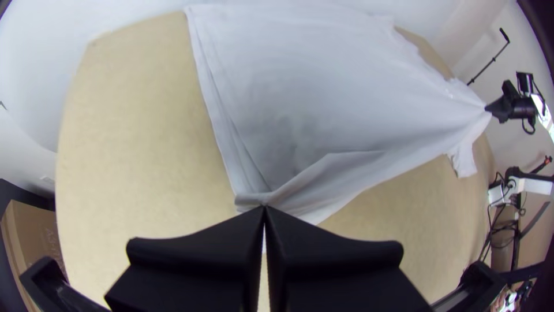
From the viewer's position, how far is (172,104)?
0.223 meters

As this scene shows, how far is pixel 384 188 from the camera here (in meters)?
0.227

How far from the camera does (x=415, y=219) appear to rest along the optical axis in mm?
219

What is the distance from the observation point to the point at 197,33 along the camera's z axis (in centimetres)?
28.3

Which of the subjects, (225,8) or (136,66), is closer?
(136,66)

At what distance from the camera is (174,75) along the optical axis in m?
0.242

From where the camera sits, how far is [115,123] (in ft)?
0.659

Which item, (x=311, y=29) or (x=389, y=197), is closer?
(x=389, y=197)

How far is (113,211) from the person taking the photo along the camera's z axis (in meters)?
0.164

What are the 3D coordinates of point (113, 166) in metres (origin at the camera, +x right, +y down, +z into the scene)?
(-0.174, 0.009, 0.182)

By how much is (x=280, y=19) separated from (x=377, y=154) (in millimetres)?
314

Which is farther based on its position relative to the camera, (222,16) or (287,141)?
(222,16)

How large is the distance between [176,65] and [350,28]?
1.331 ft

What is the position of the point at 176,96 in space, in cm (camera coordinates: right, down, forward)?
(-11.1, -7.8, 22.9)

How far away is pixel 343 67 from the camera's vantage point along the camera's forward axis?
11.82 inches

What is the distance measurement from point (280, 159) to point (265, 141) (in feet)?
0.088

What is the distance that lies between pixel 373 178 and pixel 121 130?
0.322m

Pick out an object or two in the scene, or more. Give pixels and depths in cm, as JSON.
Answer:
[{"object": "shirt", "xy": [324, 86], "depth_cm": 27.0}]
